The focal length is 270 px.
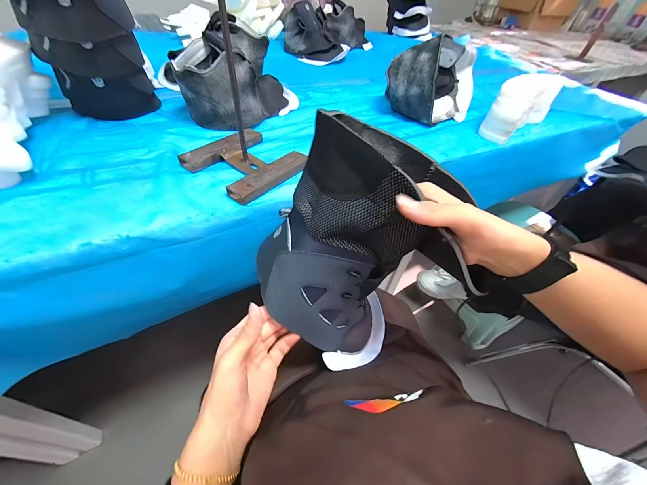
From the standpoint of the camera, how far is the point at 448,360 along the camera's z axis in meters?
1.085

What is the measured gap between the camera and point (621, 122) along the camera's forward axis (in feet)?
2.859

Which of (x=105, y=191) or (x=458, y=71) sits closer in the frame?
(x=105, y=191)

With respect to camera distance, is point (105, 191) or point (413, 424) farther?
point (105, 191)

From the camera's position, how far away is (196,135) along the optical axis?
21.83 inches

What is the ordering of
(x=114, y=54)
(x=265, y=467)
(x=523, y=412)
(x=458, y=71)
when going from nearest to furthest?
(x=265, y=467), (x=114, y=54), (x=458, y=71), (x=523, y=412)

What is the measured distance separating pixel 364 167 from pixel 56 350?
20.47 inches

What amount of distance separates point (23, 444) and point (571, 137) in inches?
64.61

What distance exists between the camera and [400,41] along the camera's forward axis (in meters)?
1.323

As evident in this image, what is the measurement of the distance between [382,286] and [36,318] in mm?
810

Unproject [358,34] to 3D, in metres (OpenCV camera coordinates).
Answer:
(0.150, -0.888, 1.160)

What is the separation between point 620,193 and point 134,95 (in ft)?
4.049

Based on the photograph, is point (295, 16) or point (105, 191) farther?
point (295, 16)

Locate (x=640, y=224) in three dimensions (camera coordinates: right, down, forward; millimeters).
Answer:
(871, -48, 746)

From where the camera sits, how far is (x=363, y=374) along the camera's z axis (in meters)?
0.365

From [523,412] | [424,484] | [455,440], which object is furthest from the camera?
[523,412]

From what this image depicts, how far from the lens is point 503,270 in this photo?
270mm

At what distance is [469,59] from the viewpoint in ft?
2.411

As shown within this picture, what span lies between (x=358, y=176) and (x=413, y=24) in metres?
1.491

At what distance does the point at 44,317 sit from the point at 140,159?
11.08 inches

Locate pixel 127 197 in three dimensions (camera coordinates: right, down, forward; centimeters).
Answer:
(-30.0, -6.8, 41.5)

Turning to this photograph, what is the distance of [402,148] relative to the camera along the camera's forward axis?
0.316 meters

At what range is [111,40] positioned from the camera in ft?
1.543
